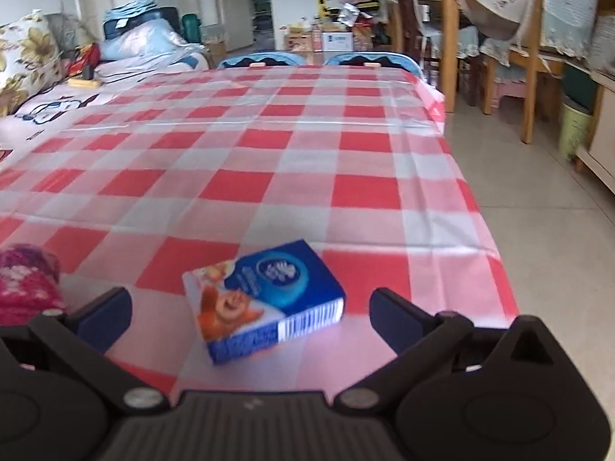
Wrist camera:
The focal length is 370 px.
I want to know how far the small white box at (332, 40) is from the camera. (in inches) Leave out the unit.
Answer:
136.8
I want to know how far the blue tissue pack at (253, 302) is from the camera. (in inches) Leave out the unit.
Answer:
6.5
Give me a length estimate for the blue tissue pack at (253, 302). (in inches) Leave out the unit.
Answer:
2.7
